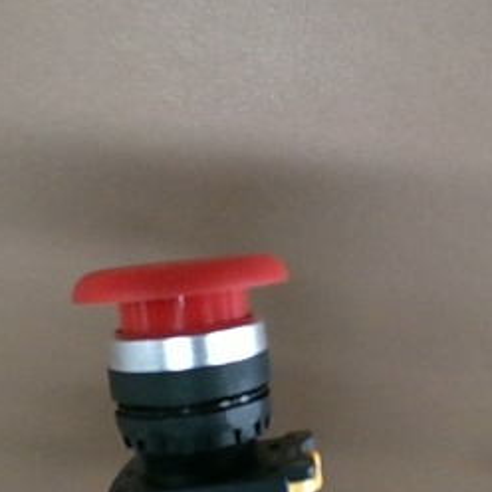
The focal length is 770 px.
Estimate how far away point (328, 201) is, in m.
0.274
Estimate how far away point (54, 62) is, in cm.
26.0
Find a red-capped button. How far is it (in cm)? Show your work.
Pixel: (187, 298)
Opposite edges: (179, 263), (186, 334)
Apparent size = sqrt((186 - 179)**2 + (334 - 263)**2) = 71 px
Real size ~ 1.3 cm
Depth = focal length * real size / apparent size = 770 * 1.3 / 71 = 14.1 cm
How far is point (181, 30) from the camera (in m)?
0.260
